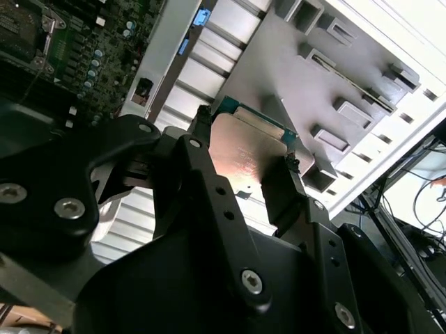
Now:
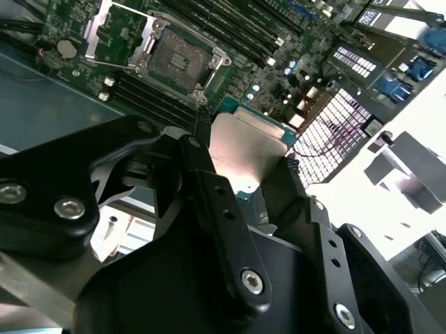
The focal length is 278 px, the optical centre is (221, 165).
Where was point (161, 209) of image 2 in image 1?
on the gripper
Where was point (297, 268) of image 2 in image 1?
on the gripper
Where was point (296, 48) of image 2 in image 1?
[133, 7]
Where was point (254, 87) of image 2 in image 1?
[95, 52]
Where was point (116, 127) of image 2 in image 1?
on the gripper
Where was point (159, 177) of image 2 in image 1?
on the gripper
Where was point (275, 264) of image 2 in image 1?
on the gripper
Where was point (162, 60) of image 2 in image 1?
out of view
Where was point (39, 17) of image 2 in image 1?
out of view
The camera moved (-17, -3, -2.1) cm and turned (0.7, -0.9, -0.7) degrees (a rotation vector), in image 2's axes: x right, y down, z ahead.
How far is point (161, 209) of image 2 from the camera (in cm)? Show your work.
Match in image 1: it moves with the camera, so can't triangulate
Depth by eye ~ 10.3 cm
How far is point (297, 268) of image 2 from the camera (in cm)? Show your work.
Match in image 1: it moves with the camera, so can't triangulate
Depth by eye ~ 8.2 cm
